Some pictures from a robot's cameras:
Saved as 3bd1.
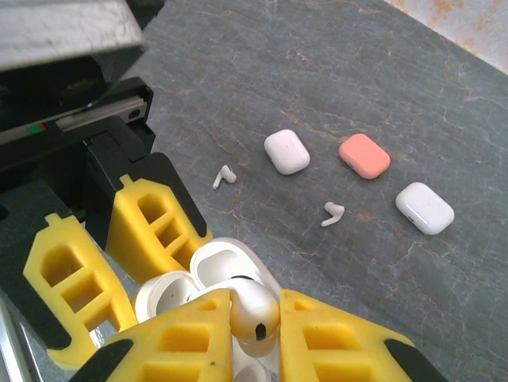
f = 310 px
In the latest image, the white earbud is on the right.
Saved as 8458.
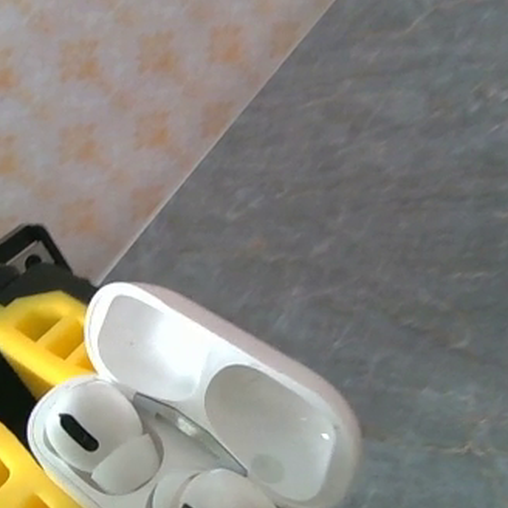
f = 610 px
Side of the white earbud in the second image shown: left.
